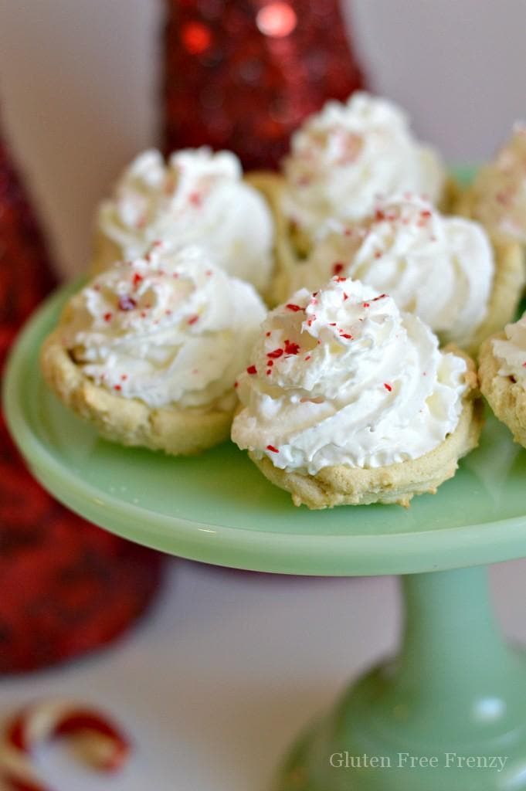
Q: Give me the width of the whipped cream swirl at column 346, row 383, please. Give it in inches.
A: 2.2 in
Q: How long does the dessert cup at column 407, row 259 measure from end to end (inches)?
A: 2.7 in
Q: Find the real distance, not the image one, between the whipped cream swirl at column 346, row 383 and the cookie cup at column 389, row 474. Give it in inches.
A: 1.0 in
